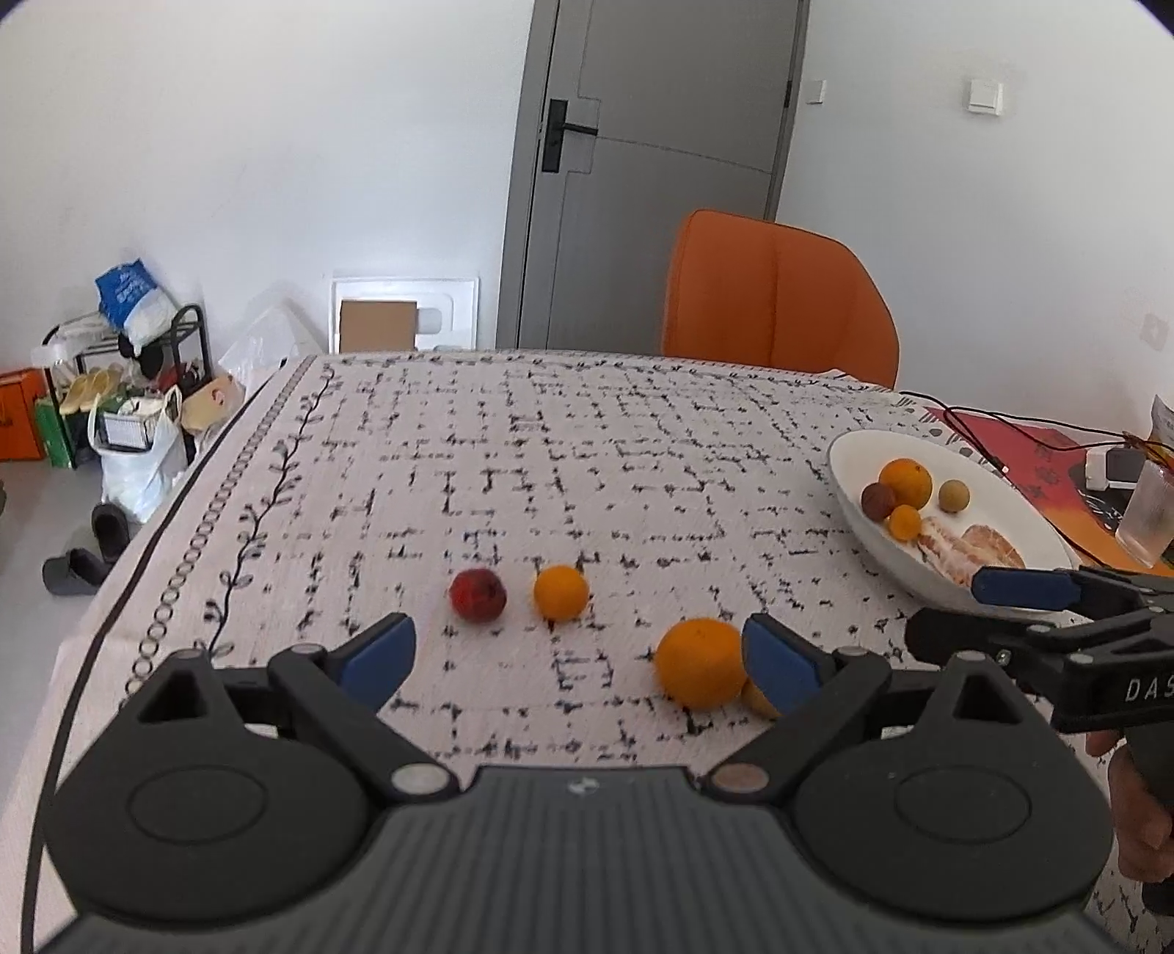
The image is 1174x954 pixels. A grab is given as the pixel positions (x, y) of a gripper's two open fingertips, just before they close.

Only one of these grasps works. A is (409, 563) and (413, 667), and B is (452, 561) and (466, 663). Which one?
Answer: B

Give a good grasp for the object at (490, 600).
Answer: [[478, 654], [480, 565]]

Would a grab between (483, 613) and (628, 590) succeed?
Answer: No

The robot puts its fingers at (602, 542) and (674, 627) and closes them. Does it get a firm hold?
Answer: No

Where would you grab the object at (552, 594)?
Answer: [[514, 566], [616, 638]]

